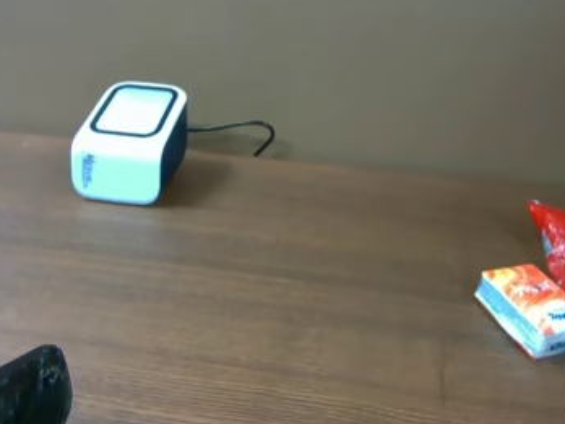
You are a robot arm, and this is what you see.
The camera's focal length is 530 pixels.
<question>Let me know the depth of point [505, 354].
A. 359 mm
B. 729 mm</question>
<answer>A. 359 mm</answer>
<question>Need depth of point [409, 39] from the camera.
A. 363 mm
B. 549 mm</question>
<answer>B. 549 mm</answer>
<question>What is the range offset of point [327, 302] behind point [392, 410]?
A. 85 mm
B. 145 mm</question>
<answer>A. 85 mm</answer>
<question>Estimate depth: point [314, 366].
A. 347 mm
B. 1213 mm
C. 649 mm
D. 186 mm</question>
<answer>A. 347 mm</answer>
<question>Any idea how far point [314, 366] is from point [327, 302]?
A. 98 mm
B. 29 mm
C. 43 mm
D. 65 mm</question>
<answer>D. 65 mm</answer>
<question>Compute the depth of point [546, 359] in camera coordinates.
A. 651 mm
B. 105 mm
C. 193 mm
D. 355 mm</question>
<answer>D. 355 mm</answer>
